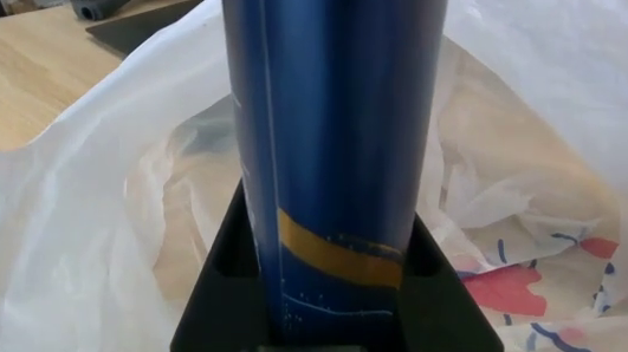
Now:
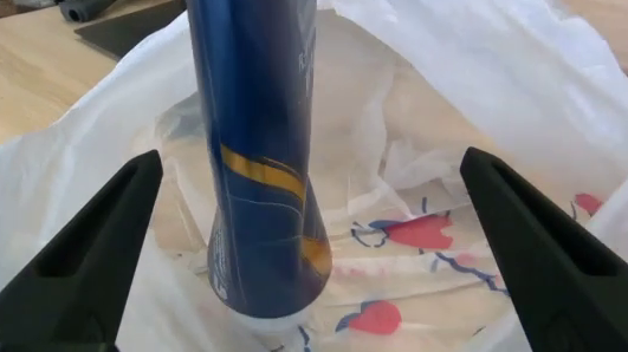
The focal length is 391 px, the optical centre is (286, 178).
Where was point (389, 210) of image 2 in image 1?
[458, 257]
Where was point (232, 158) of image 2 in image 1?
[297, 239]
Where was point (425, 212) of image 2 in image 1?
[504, 261]
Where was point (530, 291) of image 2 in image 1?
on the gripper
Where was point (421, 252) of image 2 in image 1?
[509, 320]
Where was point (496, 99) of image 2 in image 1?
[617, 121]
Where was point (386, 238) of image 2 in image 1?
hidden
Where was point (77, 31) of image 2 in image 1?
[89, 29]
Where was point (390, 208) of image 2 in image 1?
[459, 254]
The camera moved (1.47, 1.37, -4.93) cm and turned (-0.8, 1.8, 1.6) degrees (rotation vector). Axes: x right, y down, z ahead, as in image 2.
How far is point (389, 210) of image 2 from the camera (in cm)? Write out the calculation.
In image 1: (458, 257)
Lens distortion: small
With the camera's turn undone = (458, 257) rotated by (0.8, -1.8, -1.6) degrees = (445, 246)
Shift in x = 445 − 389 = 56 px
Pixels from centre = 445 − 286 = 159 px
Depth = (focal length × move right − pixels from centre × move ahead) / shift = (391 × 1.47 − 159 × (-4.93)) / 56 = (574.77 − (-783.87)) / 56 = 1358.64 / 56 = 24.3 cm
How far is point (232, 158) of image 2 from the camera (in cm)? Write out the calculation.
In image 1: (297, 239)
Lens distortion: small
With the camera's turn undone = (297, 239) rotated by (0.8, -1.8, -1.6) degrees = (286, 233)
Shift in y = 233 − 158 = 75 px
Pixels from centre = 233 − 178 = 55 px
Depth = (focal length × move down − pixels from centre × move ahead) / shift = (391 × 1.37 − 55 × (-4.93)) / 75 = (535.67 − (-271.15)) / 75 = 806.82 / 75 = 10.8 cm
